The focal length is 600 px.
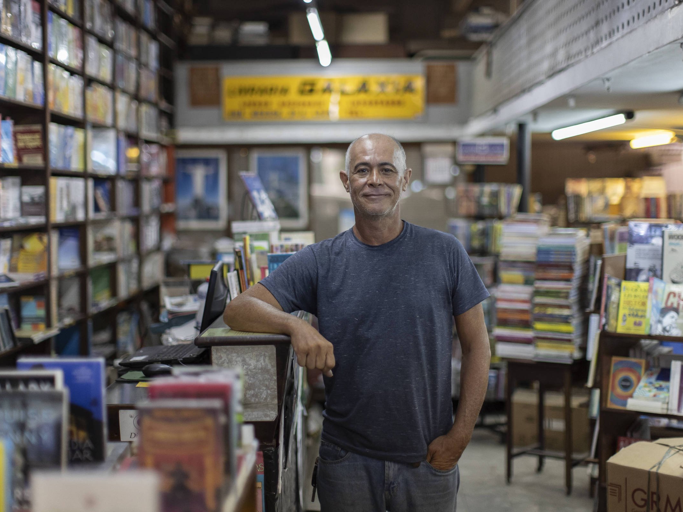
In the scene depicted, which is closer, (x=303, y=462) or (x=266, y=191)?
(x=303, y=462)

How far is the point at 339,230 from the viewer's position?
7811mm

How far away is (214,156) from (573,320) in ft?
17.6

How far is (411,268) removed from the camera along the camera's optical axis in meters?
1.86

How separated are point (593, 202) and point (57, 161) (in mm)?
6557

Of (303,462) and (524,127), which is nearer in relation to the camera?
(303,462)

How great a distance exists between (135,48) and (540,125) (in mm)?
4381

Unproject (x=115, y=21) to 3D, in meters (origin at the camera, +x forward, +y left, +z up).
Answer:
(5.52, 2.10, 2.18)

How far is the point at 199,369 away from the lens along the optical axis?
3.88 feet

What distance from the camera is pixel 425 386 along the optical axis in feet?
5.97

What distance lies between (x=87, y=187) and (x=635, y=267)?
403 cm

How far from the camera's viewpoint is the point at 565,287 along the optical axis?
381 cm

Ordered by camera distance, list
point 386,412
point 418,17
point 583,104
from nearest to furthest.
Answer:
1. point 386,412
2. point 583,104
3. point 418,17

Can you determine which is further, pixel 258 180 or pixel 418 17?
pixel 418 17

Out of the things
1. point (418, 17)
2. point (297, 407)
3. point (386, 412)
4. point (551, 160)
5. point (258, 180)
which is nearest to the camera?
point (386, 412)

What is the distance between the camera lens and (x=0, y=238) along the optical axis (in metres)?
3.91

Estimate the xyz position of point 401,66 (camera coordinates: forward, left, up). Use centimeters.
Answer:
(772, -76, 244)

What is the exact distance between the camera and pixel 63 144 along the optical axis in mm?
4443

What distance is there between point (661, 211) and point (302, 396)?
5889 mm

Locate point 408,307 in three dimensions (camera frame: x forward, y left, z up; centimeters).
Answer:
(182, -20, -16)

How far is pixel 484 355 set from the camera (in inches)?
73.9

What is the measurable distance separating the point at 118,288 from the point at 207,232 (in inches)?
92.0

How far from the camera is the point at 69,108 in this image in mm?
4510
